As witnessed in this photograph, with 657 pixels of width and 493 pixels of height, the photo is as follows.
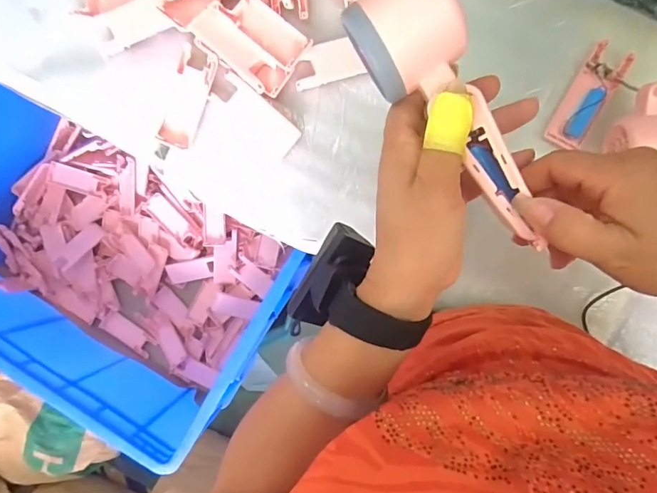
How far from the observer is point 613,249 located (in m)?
0.231

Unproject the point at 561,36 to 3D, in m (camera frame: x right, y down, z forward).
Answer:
(0.233, -0.209, 0.456)

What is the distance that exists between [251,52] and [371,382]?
0.365 m

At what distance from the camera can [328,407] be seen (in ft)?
0.869

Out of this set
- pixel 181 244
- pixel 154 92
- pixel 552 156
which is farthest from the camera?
pixel 181 244

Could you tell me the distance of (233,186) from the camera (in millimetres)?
489

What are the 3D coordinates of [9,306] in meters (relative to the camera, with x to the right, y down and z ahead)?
(-0.519, 0.099, 0.694)

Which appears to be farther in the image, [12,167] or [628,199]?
[12,167]

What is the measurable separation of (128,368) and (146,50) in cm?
51.2

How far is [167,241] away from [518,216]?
25.49 inches

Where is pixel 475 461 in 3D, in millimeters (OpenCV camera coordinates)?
(71, 105, 208)

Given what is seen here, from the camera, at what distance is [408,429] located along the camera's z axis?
0.730 ft

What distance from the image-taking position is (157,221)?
2.425 ft

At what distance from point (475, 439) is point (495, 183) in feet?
0.462

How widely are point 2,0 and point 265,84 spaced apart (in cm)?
32.7

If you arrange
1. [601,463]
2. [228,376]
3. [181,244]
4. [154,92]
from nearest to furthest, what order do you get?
1. [601,463]
2. [154,92]
3. [228,376]
4. [181,244]

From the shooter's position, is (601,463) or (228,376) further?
(228,376)

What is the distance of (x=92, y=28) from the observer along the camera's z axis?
1.598 ft

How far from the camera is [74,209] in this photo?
2.549 ft

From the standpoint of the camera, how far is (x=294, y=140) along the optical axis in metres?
0.476

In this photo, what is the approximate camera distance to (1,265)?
796 mm

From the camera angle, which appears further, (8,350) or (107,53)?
(8,350)

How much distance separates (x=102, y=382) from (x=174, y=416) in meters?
0.121
